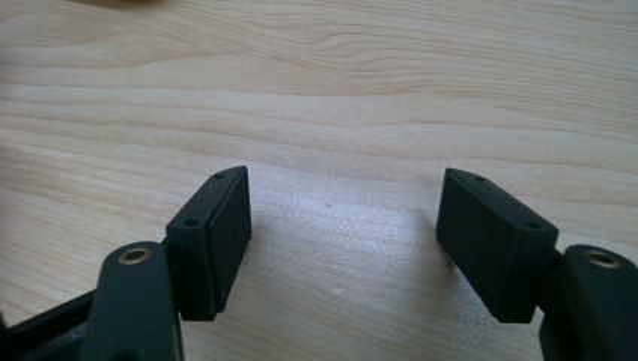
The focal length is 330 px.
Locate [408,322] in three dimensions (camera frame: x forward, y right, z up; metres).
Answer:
(0.090, 0.025, -0.040)

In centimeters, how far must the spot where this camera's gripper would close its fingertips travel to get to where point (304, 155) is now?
2.1

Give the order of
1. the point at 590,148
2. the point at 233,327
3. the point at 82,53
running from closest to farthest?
the point at 233,327 < the point at 590,148 < the point at 82,53

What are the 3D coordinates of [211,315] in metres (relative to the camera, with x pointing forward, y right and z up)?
(0.068, -0.022, -0.028)

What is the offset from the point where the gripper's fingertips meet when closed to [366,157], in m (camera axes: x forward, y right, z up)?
(0.005, 0.008, 0.015)

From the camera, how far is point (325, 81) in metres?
0.136

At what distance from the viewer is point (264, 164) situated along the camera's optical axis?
0.116 meters

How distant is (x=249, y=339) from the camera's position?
8.8 cm

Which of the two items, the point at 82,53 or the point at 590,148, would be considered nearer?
the point at 590,148

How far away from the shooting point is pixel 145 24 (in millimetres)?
154

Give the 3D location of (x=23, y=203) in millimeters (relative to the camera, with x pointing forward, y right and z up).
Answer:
(109, -99, -8)

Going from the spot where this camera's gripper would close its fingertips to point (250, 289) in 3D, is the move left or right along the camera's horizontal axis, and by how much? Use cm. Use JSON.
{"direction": "left", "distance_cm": 2.9}

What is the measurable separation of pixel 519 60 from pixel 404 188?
88 millimetres

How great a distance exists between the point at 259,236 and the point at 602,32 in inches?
7.20

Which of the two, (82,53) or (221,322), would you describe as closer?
(221,322)

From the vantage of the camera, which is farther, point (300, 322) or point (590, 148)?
point (590, 148)

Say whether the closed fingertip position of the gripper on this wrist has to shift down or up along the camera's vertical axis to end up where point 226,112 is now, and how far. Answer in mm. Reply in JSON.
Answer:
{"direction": "up", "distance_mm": 33}

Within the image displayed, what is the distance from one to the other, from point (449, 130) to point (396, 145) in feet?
0.073

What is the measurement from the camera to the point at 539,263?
0.061 meters

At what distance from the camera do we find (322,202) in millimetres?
109

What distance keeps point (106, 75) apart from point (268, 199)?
0.306 feet

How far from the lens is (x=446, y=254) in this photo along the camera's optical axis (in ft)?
0.328

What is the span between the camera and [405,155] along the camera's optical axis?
118 millimetres

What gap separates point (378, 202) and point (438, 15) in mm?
108

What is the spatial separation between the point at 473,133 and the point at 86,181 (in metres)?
0.141

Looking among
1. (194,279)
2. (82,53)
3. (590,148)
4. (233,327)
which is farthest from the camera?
(82,53)

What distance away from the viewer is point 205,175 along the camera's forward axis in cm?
11.4
